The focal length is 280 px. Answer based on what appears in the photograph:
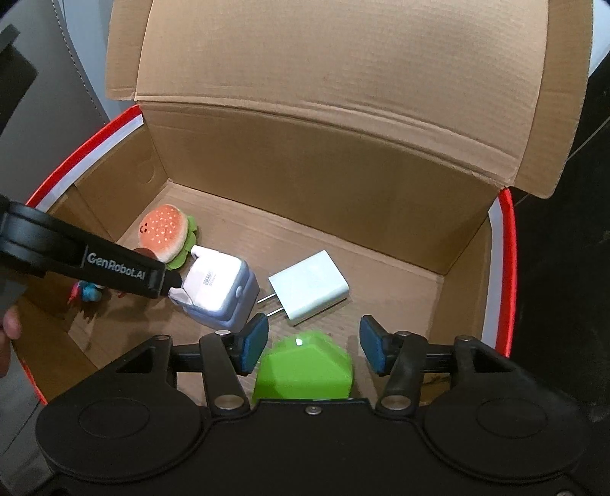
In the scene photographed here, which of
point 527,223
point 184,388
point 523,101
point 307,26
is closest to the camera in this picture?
point 523,101

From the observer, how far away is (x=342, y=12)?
0.366 feet

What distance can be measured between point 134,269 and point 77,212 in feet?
0.388

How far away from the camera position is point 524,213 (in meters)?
0.183

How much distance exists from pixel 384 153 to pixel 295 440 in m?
0.141

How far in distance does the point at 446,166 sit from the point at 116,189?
25.9 cm

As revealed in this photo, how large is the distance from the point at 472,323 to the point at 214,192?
23.4cm

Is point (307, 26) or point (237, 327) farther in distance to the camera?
point (237, 327)

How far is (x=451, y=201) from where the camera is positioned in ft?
0.483

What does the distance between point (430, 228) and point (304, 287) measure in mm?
91

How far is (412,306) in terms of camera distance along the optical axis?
19.6cm

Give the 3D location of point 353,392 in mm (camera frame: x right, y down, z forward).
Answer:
(27, 89, 166)

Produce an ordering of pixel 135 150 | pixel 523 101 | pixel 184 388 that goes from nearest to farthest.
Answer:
pixel 523 101 → pixel 184 388 → pixel 135 150

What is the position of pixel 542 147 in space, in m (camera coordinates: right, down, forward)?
(0.110, -0.051, 0.095)

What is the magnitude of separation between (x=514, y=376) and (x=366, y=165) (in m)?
0.133

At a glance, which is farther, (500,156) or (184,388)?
(184,388)

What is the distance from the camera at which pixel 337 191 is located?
7.34 inches

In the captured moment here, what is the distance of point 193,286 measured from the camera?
0.160m

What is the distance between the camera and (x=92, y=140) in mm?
167

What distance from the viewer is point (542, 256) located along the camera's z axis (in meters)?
0.146

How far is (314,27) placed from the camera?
0.398ft

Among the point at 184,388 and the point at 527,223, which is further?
the point at 527,223

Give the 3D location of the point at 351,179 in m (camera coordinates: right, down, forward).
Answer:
(0.024, -0.046, 0.172)
